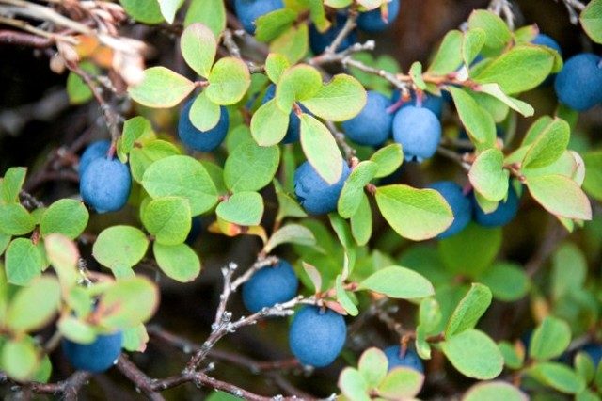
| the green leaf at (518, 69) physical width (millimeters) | 7 |
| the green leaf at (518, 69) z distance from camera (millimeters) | 190 |
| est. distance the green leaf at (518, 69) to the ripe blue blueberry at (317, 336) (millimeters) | 55 |
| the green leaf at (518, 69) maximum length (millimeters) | 13 |
